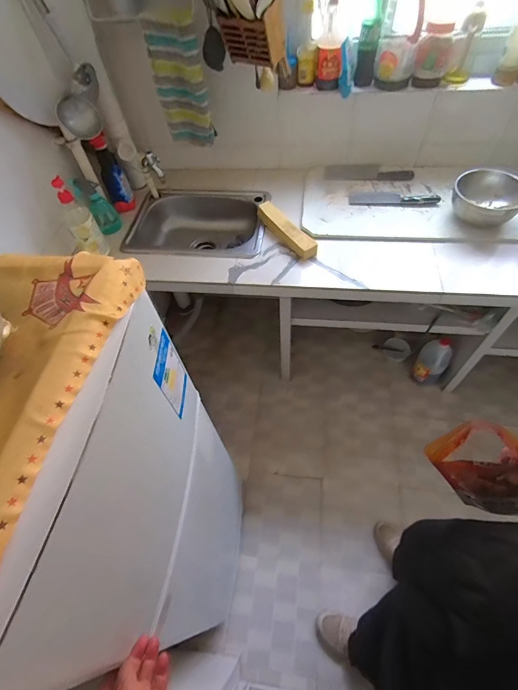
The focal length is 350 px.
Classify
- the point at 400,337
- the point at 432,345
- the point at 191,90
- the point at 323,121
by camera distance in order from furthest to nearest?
the point at 400,337, the point at 432,345, the point at 323,121, the point at 191,90

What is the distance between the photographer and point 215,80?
1.095 m

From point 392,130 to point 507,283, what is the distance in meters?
0.654

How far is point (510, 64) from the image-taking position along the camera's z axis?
3.551ft

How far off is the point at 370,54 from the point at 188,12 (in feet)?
1.829

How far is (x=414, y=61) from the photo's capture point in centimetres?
104.8

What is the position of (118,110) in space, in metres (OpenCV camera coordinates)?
(-0.459, -0.767, 1.146)

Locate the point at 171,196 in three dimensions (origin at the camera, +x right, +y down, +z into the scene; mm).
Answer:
(-320, -548, 1288)

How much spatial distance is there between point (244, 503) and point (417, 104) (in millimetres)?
1543

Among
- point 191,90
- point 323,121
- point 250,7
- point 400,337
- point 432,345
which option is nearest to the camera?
point 250,7

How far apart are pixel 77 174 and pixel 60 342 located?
94.8cm

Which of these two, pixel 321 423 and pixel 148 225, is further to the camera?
pixel 321 423

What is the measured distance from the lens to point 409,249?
1.105 meters

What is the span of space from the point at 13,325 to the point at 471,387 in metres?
1.695

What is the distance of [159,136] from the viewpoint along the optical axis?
1.270 metres

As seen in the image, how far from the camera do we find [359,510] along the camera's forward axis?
4.388ft

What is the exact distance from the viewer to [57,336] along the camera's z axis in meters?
0.384

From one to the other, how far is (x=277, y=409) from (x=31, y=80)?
133.4 centimetres

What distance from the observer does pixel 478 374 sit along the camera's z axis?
1.588 metres

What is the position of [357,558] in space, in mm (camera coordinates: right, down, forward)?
(353, 764, 1251)

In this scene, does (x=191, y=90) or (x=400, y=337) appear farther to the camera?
(x=400, y=337)

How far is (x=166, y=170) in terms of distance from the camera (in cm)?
137.6

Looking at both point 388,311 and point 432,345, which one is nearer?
point 388,311
